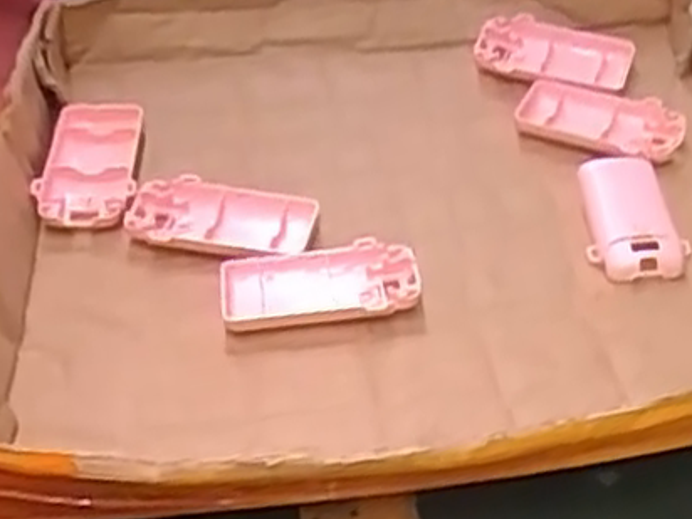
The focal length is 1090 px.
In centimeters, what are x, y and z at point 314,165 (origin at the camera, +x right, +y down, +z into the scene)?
(-1.7, -5.3, 62.5)

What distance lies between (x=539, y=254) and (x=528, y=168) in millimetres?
76

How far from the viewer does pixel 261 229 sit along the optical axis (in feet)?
1.856

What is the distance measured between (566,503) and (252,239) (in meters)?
0.217

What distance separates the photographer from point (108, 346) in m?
0.508

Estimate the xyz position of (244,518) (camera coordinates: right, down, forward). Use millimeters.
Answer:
(-41, 105, 442)

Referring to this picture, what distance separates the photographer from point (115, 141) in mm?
614

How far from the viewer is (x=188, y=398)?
0.477 metres

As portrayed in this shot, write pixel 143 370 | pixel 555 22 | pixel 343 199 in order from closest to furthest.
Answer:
pixel 143 370 → pixel 343 199 → pixel 555 22

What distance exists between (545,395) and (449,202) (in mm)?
153

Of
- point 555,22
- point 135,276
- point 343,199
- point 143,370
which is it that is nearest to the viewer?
point 143,370

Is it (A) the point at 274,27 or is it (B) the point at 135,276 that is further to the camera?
(A) the point at 274,27

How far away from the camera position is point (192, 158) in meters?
0.645

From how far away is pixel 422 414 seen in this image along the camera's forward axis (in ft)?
1.560

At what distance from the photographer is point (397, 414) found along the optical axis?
1.563 ft

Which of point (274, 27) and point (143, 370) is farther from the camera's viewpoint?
point (274, 27)

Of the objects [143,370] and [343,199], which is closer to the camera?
[143,370]

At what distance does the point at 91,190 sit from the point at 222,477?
22.9cm

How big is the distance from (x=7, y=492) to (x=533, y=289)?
0.263 meters

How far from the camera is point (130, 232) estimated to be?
56.8 centimetres

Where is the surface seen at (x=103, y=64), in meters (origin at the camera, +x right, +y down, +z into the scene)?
(-0.142, -0.114, 0.670)

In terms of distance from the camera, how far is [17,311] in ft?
1.720

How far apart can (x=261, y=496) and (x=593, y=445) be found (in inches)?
5.28
